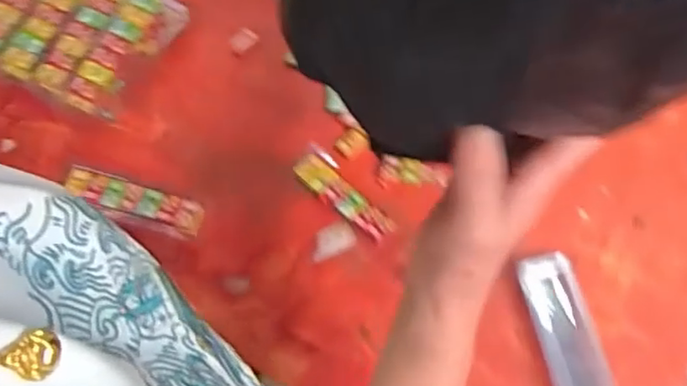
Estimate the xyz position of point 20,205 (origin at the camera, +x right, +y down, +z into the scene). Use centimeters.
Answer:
(-14.2, 0.5, 27.0)

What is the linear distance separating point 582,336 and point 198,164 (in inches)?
14.73

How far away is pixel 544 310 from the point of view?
1.742ft

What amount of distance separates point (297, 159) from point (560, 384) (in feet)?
0.991

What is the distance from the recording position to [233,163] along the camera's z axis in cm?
57.7

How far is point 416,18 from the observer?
23.8 centimetres

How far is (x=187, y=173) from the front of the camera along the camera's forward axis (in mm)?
574

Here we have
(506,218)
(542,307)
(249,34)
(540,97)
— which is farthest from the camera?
(249,34)

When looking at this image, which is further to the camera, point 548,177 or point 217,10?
point 217,10

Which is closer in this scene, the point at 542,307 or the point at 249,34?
the point at 542,307

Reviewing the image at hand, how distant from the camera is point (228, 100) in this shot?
1.981ft

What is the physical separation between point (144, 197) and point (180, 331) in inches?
9.64

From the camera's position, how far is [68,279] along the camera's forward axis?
0.284 meters

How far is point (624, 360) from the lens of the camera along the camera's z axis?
534mm

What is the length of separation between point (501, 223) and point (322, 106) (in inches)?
12.98

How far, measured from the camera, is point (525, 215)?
0.302m

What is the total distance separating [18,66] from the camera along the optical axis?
0.565 meters

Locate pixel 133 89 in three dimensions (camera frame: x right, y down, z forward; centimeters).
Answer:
(-20.6, -10.2, 60.3)

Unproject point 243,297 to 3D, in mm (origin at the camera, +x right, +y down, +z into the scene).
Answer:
(-88, 92, 539)

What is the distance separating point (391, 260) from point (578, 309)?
164 millimetres

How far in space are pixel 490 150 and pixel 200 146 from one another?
0.363m

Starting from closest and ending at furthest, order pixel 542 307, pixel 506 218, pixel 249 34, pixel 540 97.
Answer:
pixel 540 97
pixel 506 218
pixel 542 307
pixel 249 34
